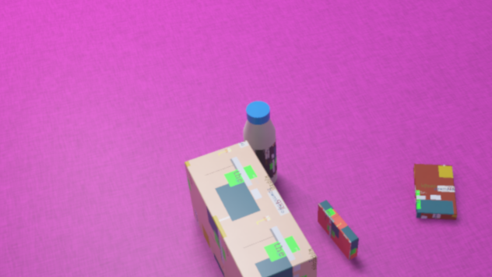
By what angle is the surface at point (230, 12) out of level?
0 degrees
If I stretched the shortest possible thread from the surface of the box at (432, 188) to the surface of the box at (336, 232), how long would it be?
10 centimetres
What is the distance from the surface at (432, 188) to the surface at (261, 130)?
25 centimetres
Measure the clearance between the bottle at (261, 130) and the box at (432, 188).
19 centimetres
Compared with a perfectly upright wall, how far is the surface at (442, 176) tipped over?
90 degrees
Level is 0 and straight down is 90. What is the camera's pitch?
46 degrees
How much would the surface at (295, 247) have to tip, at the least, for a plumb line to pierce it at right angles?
0 degrees
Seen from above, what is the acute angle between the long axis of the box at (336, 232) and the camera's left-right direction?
61 degrees
